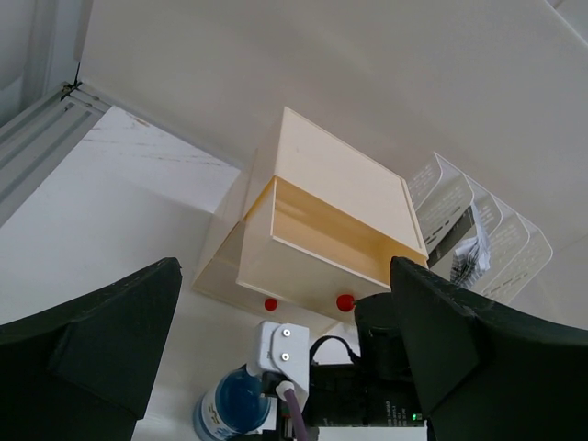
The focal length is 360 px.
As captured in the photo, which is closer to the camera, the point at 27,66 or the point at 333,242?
the point at 333,242

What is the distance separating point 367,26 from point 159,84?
39.1 cm

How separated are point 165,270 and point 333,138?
16.76 inches

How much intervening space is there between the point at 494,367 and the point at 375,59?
65.5cm

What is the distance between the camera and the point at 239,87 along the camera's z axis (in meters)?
0.673

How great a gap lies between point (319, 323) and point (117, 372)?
48.6 centimetres

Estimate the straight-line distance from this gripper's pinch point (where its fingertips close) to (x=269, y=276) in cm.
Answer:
20.0

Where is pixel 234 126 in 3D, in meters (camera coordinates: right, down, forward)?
(-0.125, -0.201, 0.727)

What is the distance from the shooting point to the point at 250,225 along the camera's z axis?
0.395 m

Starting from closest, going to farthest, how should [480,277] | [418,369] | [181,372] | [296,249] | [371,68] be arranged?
[418,369] < [296,249] < [181,372] < [480,277] < [371,68]

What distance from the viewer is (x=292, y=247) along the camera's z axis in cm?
31.9

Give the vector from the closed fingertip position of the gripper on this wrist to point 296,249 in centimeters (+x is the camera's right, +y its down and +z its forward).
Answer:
(0.6, 0.5, 17.2)

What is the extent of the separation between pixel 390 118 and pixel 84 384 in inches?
27.98

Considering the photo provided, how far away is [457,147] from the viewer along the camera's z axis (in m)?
0.744

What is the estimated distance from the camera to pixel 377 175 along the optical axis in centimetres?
52.9

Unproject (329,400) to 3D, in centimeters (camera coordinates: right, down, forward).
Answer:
(3.0, 15.9, 32.6)

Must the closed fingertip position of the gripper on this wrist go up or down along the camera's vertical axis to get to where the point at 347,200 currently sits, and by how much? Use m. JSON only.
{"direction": "up", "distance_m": 0.046}

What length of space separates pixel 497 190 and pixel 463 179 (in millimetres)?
192

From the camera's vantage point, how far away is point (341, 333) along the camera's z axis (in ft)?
2.049

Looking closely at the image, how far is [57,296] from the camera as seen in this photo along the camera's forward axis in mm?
411

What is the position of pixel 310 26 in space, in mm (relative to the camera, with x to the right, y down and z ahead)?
(24, -335, 599)

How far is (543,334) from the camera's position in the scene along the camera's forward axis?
0.065 metres

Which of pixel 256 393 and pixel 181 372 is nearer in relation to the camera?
pixel 256 393

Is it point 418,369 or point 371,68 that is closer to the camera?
point 418,369

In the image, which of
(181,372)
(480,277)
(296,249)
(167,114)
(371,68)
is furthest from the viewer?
(167,114)

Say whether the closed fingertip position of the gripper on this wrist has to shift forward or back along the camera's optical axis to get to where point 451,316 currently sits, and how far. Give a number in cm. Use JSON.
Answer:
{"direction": "back", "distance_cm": 6.1}

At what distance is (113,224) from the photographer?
511 mm
